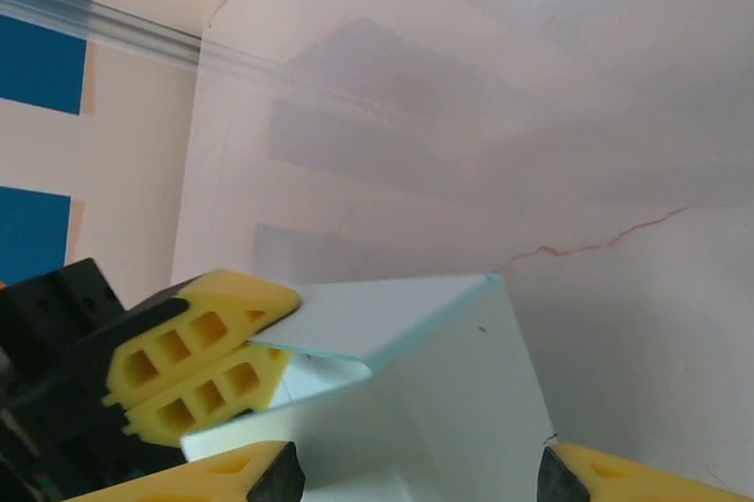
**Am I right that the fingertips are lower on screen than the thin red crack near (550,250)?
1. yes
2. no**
1.

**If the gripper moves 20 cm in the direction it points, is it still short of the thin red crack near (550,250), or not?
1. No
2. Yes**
1.

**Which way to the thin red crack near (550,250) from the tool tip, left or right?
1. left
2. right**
2.

